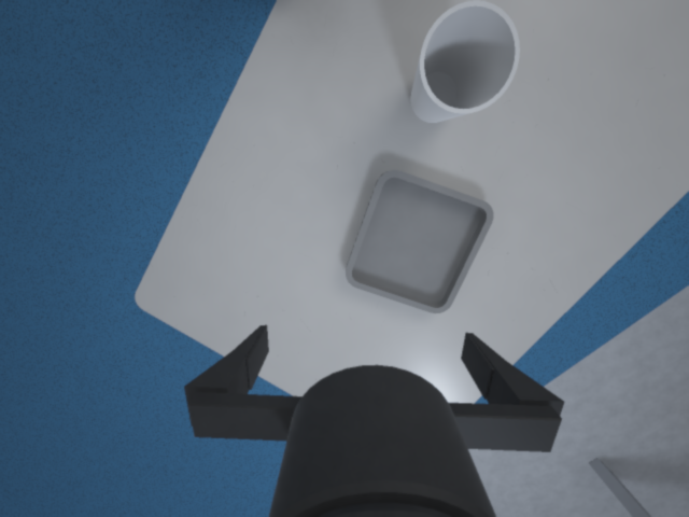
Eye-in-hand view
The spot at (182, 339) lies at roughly 35.6 cm from the camera.
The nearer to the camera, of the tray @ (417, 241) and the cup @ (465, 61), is the cup.
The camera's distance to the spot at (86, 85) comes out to 27.9 cm.
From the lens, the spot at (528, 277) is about 31.4 cm away.
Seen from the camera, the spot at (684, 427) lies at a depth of 126.8 cm.
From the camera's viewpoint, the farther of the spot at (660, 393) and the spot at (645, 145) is the spot at (660, 393).
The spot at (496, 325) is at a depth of 33.2 cm.
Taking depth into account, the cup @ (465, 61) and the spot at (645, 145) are 20.7 cm apart.
